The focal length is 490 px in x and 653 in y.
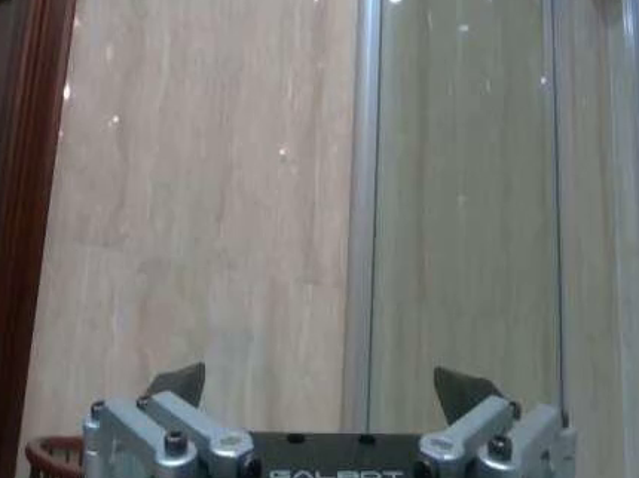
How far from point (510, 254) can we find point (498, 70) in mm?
203

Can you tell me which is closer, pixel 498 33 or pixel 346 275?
pixel 498 33

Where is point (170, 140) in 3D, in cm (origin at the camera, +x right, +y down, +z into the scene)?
(-23.6, -11.7, 74.4)

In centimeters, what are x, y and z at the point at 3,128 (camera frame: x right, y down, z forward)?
(-43.8, -11.5, 64.0)

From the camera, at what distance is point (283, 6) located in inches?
34.29

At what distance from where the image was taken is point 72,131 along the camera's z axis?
2.213ft

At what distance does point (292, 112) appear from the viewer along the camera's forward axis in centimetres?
85.8

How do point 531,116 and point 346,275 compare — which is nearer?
point 531,116

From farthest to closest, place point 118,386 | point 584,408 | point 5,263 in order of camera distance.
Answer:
point 118,386 > point 5,263 > point 584,408

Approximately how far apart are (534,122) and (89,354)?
0.646 m

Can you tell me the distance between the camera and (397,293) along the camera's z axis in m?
0.821

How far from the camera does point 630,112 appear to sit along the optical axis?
1.832 feet

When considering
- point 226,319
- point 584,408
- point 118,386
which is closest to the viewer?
point 584,408

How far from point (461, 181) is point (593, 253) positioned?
0.209 meters

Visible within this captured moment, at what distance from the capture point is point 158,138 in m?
0.736

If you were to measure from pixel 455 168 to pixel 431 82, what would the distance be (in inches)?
5.41

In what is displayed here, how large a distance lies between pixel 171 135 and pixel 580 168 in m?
0.570

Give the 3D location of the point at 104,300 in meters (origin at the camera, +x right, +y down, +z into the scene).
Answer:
(-0.310, 0.066, 0.680)

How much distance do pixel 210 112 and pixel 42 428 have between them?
424 mm

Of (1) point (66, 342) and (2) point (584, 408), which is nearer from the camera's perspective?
(2) point (584, 408)

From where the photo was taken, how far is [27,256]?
24.43 inches

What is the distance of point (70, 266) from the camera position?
66.1 cm

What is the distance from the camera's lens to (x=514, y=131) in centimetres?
65.6
